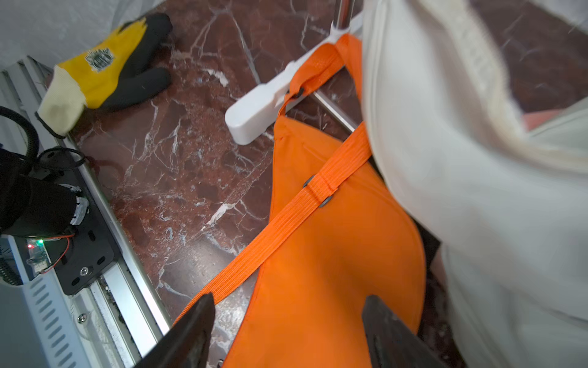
how much do we shift the wrist sideways to center the fingers on the strap at (352,155)
A) 6.6 centimetres right
B) 6.6 centimetres left
-> A)
How much more forward travel do the fingers need to be level with the strap at (352,155)?
A) 14.5 centimetres
B) 30.2 centimetres
C) 3.3 centimetres
D) 6.9 centimetres
-> A)
Compute the up-down displacement of the strap at (352,155) from the gripper's pointing axis in the gripper's own frame. Use centimetres.
-> 1.7 centimetres up
